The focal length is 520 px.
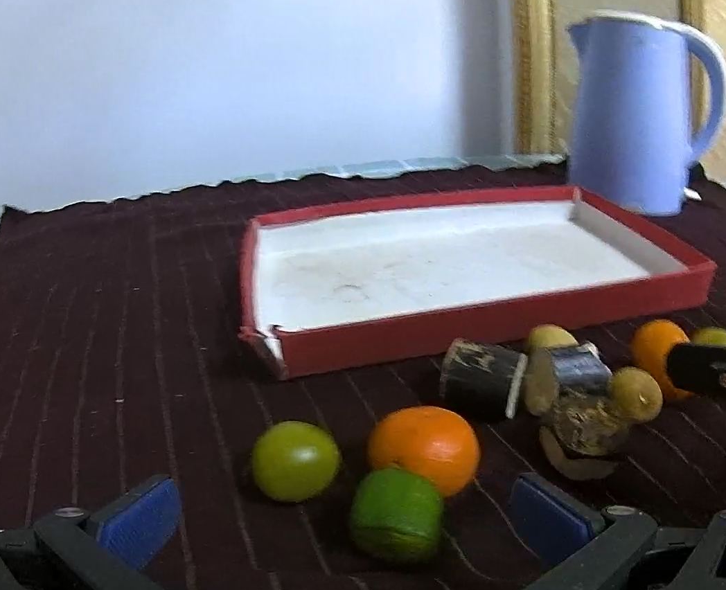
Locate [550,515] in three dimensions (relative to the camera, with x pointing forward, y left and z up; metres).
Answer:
(0.102, -0.042, -0.048)

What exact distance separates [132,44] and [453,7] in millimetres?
617

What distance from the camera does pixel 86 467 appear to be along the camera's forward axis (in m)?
0.216

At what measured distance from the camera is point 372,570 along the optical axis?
163 millimetres

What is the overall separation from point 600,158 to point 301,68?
59.8 cm

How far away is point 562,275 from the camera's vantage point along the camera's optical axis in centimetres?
37.6

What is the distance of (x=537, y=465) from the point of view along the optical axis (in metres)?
0.210

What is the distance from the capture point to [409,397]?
0.260 meters

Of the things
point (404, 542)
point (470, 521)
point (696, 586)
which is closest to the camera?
point (696, 586)

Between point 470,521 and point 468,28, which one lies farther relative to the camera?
point 468,28

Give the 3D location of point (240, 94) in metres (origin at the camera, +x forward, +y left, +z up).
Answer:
(0.932, 0.231, 0.392)

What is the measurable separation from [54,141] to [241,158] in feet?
1.366

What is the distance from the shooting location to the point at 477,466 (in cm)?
21.3

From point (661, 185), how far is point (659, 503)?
470mm

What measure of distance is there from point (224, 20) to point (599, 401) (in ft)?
3.089

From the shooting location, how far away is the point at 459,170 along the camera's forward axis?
2.252 feet

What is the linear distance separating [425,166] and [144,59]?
1.979 ft

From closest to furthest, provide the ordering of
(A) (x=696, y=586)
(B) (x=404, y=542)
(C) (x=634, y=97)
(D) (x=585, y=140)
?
(A) (x=696, y=586) → (B) (x=404, y=542) → (C) (x=634, y=97) → (D) (x=585, y=140)

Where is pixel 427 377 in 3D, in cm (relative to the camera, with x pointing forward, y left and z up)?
(27.4, -3.5, -4.4)

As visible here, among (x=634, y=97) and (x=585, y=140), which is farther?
(x=585, y=140)

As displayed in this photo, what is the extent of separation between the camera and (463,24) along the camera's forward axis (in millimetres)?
890

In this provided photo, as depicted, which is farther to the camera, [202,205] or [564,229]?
[202,205]

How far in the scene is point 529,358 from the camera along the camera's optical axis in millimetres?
249
